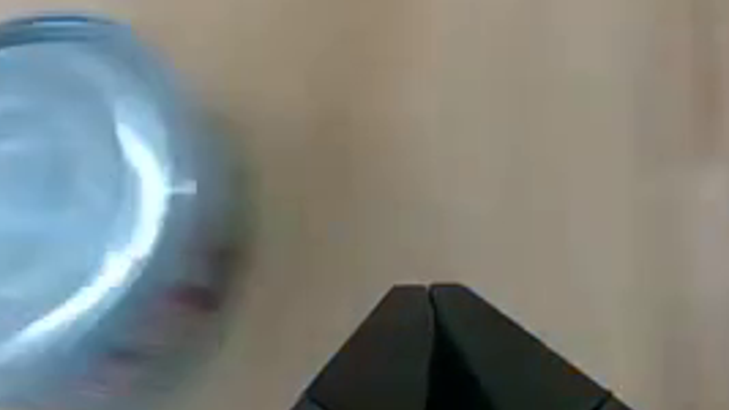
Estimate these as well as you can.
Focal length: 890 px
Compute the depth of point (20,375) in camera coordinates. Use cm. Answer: about 17.6cm
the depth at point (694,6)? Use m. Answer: about 0.341m
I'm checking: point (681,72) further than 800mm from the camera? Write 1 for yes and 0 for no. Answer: 0
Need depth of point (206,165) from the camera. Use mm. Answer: about 177mm
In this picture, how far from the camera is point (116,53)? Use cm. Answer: about 18.7cm
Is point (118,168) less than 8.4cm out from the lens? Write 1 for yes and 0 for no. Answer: 0
